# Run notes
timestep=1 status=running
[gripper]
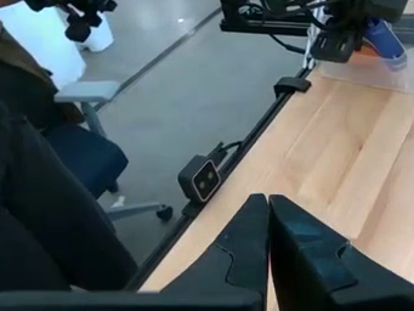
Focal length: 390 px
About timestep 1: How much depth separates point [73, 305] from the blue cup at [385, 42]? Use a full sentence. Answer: The distance from the camera to the blue cup at [385, 42] exceeds that to point [73, 305] by 49.0 cm.
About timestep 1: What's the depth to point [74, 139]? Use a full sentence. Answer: The depth of point [74, 139] is 147.3 cm.
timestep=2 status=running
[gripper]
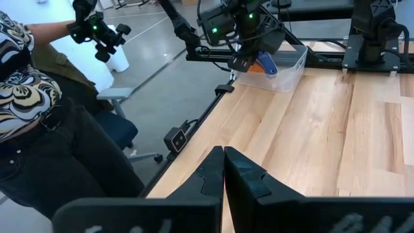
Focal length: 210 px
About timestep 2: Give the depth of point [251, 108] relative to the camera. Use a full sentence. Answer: Seen from the camera, point [251, 108] lies at a depth of 58.1 cm.
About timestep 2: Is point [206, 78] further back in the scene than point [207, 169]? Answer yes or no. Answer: yes
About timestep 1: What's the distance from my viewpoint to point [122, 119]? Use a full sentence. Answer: Point [122, 119] is at a depth of 240.6 cm.
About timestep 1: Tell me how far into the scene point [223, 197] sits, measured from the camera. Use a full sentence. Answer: The z-distance from the camera to point [223, 197] is 52.3 cm.
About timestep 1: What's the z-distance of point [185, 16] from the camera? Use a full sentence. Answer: The camera's distance to point [185, 16] comes out to 333.8 cm.
